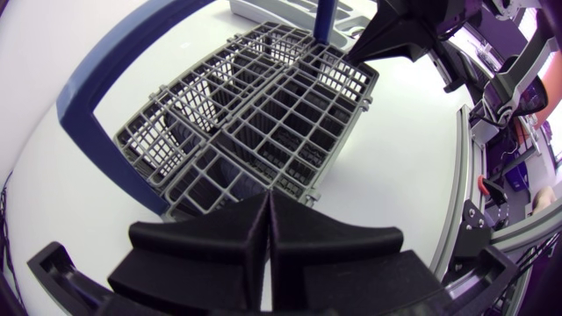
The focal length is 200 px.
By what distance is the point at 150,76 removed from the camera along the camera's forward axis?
0.327 metres

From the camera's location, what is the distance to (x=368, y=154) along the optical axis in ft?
0.879

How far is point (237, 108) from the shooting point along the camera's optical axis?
15.2 centimetres

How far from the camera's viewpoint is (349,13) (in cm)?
42.9

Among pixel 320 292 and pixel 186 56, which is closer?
pixel 320 292

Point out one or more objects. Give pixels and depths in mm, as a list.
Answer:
- basket [262,114]: 153 mm

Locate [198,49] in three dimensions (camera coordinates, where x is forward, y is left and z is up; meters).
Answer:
(0.370, 0.157, 0.199)

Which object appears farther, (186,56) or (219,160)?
(186,56)

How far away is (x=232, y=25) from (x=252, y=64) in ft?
1.046

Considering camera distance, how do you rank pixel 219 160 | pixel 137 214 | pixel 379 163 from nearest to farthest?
pixel 219 160 < pixel 137 214 < pixel 379 163

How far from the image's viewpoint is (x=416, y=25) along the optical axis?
0.408 ft

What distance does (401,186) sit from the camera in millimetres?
245

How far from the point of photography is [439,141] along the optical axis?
0.955 ft

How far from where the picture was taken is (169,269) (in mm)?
32

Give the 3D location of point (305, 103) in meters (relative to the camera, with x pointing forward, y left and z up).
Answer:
(0.164, -0.027, 0.034)

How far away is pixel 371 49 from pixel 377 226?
21.0cm

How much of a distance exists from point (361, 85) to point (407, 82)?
0.291 metres

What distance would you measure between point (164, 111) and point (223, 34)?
1.101 ft
